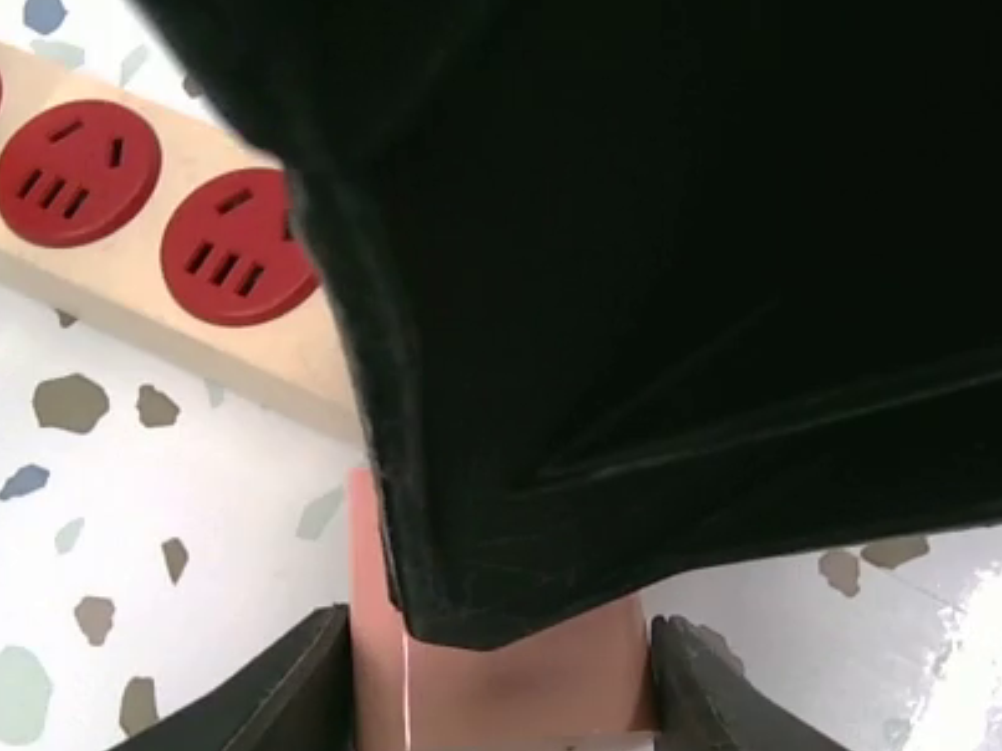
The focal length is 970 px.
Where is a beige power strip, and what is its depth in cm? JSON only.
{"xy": [284, 366], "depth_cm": 19.1}
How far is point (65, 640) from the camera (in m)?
0.205
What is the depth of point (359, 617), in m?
0.131
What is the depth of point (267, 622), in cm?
20.4
